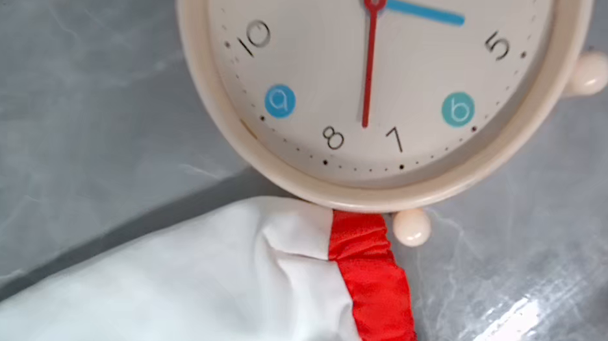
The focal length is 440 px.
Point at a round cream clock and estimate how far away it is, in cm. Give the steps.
Position in the image: (382, 25)
Edge pixels: (180, 31), (586, 31)
Span in pixels = 586 − 180 = 406 px
True span ≈ 12.2 cm
Depth = focal length × true span ÷ span in pixels = 440 × 12.2 ÷ 406 = 13.2 cm
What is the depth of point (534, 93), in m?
0.135
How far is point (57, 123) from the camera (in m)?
0.187
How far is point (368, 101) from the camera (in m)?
0.139
